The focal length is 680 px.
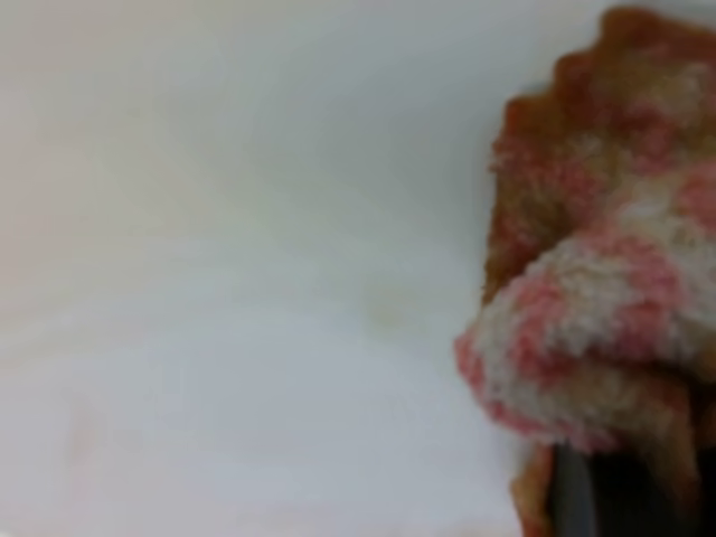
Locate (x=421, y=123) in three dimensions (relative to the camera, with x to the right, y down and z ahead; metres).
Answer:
(0.017, -0.038, 0.158)

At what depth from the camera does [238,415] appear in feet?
0.560

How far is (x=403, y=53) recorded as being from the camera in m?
0.158

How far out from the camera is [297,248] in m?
0.166

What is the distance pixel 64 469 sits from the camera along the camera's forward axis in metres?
0.181

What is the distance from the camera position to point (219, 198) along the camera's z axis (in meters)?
0.169

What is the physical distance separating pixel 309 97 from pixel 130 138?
0.154ft

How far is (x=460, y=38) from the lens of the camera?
155mm

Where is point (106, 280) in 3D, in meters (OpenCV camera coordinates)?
(-0.061, -0.002, 0.176)

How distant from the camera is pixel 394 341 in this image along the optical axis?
0.162m

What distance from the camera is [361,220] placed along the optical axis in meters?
0.162

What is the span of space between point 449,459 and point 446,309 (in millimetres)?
36

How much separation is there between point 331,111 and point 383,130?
1.3 cm

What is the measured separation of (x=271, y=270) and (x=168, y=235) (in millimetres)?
28

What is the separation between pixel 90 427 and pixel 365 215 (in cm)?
9.1

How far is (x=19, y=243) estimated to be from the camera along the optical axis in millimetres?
180

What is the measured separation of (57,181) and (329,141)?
0.237 ft

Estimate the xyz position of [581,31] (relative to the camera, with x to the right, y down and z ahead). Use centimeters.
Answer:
(5.1, -5.5, 14.8)
